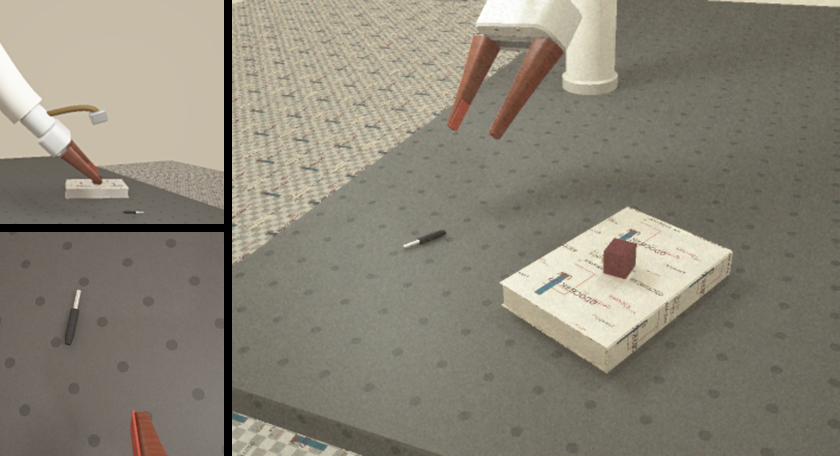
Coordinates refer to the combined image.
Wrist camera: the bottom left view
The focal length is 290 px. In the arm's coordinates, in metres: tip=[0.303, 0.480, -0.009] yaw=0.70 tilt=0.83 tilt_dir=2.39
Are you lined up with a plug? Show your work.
Plug: at (73, 319)
Going straight down, the gripper lands at: (90, 426)
Error right in the picture ≈ -0.013 m
Error up in the picture ≈ 0.082 m
Picture right, in the arm's axes = (cos(yaw), sin(yaw)) = (cos(0.70), sin(0.70)) = (0.765, 0.644)
Picture up, in the arm's axes = (-sin(yaw), cos(yaw)) = (-0.644, 0.765)
Move = error right × picture right + error up × picture up = -0.013 × (0.765, 0.644) + 0.082 × (-0.644, 0.765) = (-0.063, 0.054) m
Goal = tip + move = (0.303, 0.480) + (-0.063, 0.054) = (0.240, 0.534) m
Distance to move = √((-0.063)² + 0.054²) = 0.083 m
Lined up (within 0.02 m)? 0.083 ≥ 0.02, so no
